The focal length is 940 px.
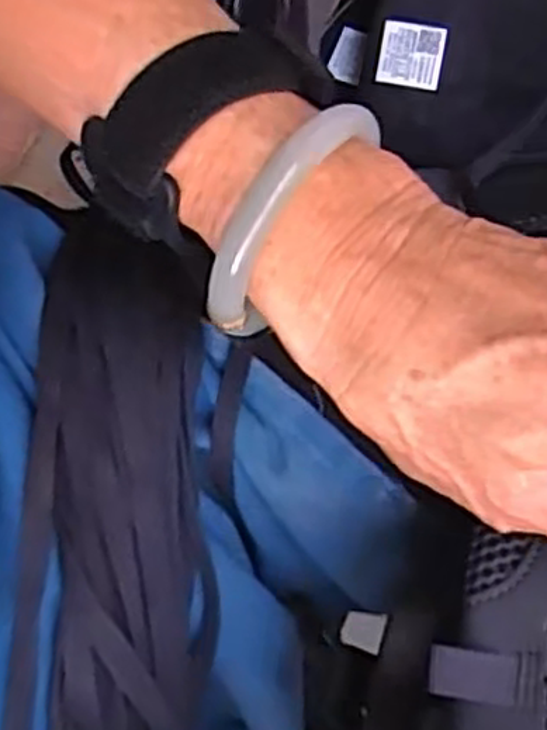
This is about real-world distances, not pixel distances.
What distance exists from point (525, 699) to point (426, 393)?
81 millimetres

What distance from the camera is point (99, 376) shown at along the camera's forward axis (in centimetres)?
31.1

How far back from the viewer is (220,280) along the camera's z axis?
0.232 meters

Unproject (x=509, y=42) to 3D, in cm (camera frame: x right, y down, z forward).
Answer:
(9.7, -13.1, 36.1)

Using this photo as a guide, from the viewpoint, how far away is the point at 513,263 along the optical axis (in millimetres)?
211

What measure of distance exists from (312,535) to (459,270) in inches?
5.76

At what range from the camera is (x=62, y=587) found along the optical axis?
0.299 metres

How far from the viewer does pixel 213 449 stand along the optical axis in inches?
12.62

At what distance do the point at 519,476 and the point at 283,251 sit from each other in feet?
0.240

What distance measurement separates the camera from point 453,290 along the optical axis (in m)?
0.209

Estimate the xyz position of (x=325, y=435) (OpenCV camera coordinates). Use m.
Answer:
(0.018, 0.021, 0.309)

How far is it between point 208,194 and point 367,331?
0.050m

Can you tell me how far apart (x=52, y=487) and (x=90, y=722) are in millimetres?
66

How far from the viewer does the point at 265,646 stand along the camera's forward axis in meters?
0.325

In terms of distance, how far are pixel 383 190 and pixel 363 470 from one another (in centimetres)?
11.3

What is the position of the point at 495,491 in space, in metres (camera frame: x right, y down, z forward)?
(0.050, 0.028, 0.214)

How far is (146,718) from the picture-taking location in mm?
288

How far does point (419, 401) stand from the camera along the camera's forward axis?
0.690ft
